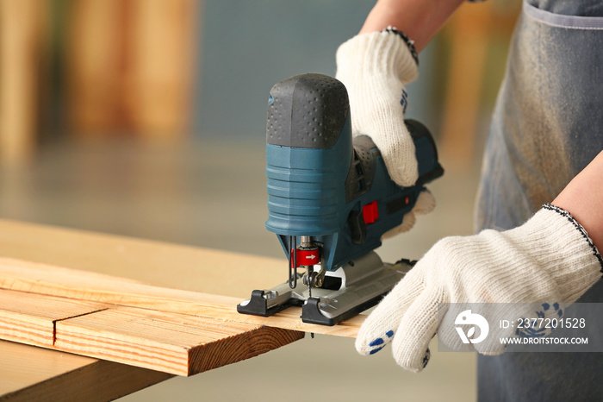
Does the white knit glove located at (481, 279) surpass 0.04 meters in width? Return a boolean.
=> true
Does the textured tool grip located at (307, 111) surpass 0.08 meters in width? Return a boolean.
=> false
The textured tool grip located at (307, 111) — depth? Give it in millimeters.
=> 831 millimeters
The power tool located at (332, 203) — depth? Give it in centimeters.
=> 86.2 centimeters
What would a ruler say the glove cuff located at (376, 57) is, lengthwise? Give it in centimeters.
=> 7.4 centimeters
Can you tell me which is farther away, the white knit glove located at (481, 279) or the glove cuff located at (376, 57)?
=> the glove cuff
